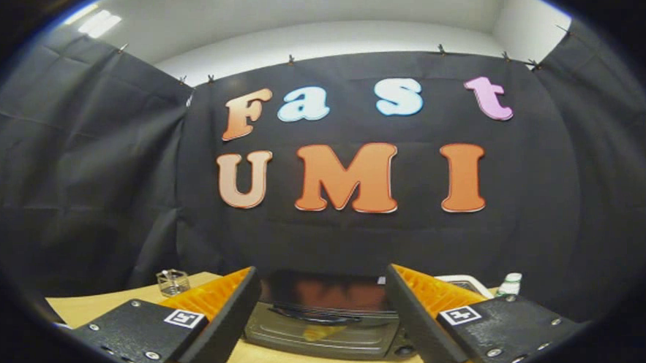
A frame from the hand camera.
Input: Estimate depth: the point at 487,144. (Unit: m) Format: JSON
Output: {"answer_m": 0.606}
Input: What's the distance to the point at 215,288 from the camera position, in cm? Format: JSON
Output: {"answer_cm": 10.3}
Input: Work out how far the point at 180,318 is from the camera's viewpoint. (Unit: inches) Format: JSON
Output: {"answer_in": 2.7}
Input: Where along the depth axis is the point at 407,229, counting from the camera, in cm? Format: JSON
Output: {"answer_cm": 67.3}
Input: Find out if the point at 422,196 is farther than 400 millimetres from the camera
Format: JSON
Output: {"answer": true}
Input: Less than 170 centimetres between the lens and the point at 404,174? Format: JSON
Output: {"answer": true}
